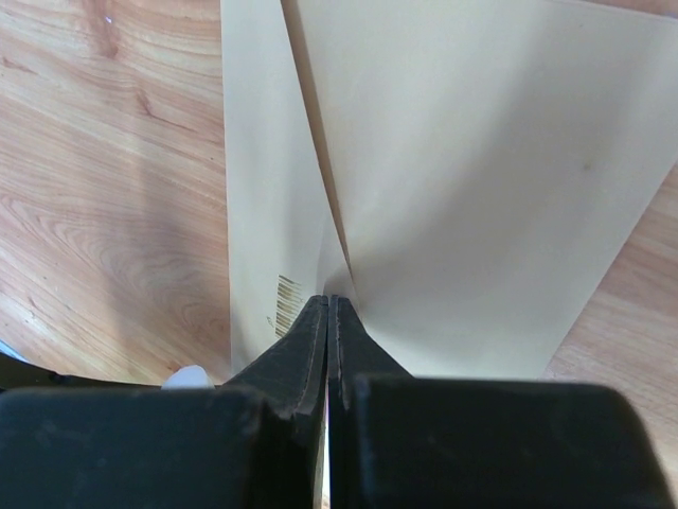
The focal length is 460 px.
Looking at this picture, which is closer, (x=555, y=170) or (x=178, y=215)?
(x=555, y=170)

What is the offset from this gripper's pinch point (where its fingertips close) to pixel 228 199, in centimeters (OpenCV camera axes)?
(-2.8, -3.6, 0.6)

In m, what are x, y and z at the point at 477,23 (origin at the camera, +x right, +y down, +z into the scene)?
(0.029, -0.048, 0.094)

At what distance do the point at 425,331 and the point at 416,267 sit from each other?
2.3 centimetres

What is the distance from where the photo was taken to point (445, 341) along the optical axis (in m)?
0.139

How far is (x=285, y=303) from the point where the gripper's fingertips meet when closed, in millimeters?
19

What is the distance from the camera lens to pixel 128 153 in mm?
169

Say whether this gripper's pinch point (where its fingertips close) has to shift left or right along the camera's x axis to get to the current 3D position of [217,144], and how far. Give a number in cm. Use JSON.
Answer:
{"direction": "left", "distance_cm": 3.0}

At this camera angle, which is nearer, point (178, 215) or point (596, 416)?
point (596, 416)

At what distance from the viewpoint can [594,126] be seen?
0.305ft

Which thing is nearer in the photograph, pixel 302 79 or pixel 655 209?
pixel 655 209

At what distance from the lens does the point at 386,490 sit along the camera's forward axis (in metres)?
0.030

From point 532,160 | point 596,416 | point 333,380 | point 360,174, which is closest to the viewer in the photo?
point 596,416

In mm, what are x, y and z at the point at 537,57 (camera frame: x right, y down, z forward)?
(40, -40, 92)

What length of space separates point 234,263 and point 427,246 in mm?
78

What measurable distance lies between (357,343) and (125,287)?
163 mm

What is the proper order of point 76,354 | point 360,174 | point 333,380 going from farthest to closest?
point 76,354 > point 360,174 > point 333,380

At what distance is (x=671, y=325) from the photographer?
106 mm

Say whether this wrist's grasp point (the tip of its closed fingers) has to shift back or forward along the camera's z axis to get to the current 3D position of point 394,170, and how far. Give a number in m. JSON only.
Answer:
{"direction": "back", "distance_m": 0.030}

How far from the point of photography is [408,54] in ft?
0.339

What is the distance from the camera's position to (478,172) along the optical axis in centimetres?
10.9

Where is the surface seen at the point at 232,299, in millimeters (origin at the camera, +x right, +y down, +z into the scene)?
(-43, 18, 182)

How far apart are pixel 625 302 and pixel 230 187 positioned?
0.386 feet

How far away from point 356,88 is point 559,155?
5.0 cm

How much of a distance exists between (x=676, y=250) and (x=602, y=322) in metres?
0.025

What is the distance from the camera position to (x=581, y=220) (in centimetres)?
10.3

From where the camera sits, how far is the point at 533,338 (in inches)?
4.88
